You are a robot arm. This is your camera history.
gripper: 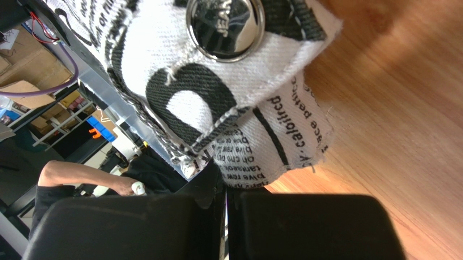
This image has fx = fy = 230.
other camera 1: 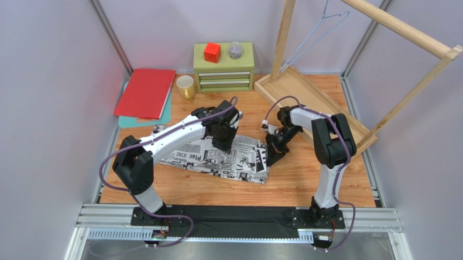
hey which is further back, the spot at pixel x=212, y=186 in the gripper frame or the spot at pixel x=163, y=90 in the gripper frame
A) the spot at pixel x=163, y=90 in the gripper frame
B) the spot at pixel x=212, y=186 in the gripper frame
B) the spot at pixel x=212, y=186 in the gripper frame
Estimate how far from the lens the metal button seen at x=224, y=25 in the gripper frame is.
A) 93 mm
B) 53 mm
B) 53 mm
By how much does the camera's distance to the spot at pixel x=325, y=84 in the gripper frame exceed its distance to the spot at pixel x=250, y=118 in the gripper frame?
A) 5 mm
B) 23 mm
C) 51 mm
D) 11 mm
B) 23 mm
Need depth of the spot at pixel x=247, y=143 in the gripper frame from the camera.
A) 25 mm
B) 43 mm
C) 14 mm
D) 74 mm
D) 74 mm
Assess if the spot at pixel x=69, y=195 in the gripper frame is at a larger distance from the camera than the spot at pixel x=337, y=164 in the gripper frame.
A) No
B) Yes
B) Yes
